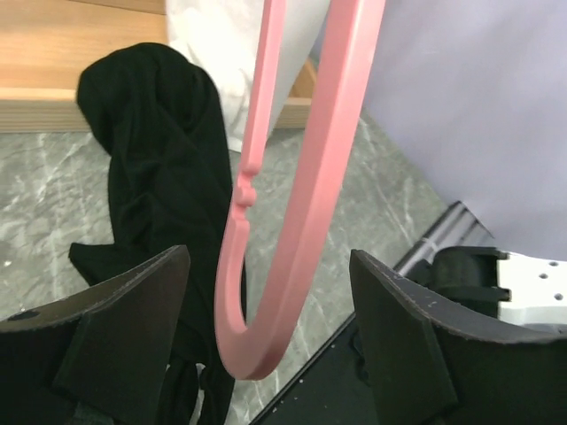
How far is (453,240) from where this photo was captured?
59.4cm

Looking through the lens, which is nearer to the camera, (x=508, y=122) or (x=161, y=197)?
(x=161, y=197)

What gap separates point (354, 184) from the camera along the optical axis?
21.87 inches

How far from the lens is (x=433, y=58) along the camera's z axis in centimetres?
57.5

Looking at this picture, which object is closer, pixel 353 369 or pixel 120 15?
pixel 353 369

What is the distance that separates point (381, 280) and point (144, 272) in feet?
0.24

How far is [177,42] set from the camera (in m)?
0.45

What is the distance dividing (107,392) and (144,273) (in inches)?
1.38

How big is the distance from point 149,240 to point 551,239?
0.63m

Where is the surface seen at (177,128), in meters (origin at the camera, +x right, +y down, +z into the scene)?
(-0.117, -0.096, 0.387)

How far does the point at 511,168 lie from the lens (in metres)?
0.57

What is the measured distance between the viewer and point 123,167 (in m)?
0.37

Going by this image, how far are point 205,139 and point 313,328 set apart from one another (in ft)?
0.84

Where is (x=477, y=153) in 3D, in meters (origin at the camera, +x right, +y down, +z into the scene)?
(0.339, -0.106, 0.596)

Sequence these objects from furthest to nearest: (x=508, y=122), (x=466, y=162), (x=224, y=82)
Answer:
(x=466, y=162)
(x=508, y=122)
(x=224, y=82)

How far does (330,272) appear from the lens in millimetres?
459

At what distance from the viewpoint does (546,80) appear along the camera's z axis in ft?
1.61
